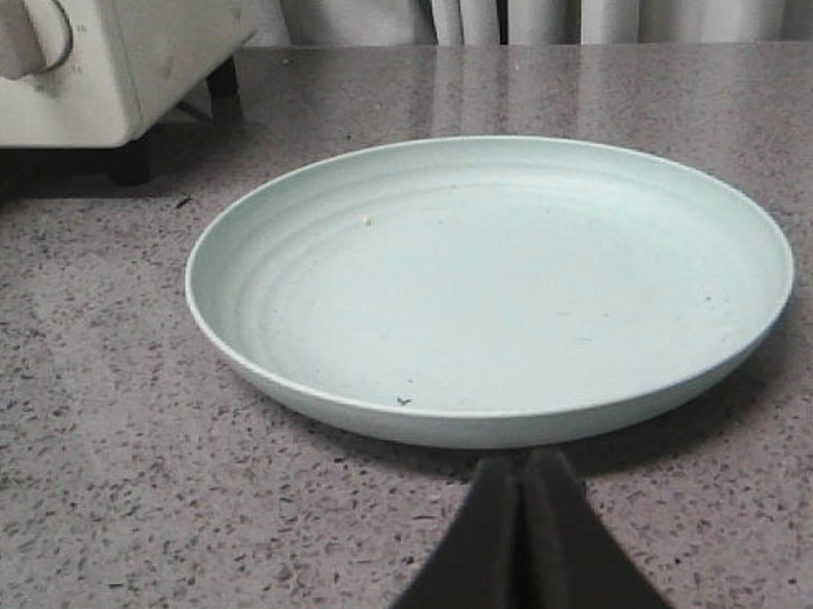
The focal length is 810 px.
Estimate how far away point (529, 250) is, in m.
0.322
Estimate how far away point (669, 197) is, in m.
0.339
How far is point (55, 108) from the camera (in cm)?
34.5
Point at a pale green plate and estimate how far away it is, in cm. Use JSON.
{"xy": [469, 292], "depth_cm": 29.6}
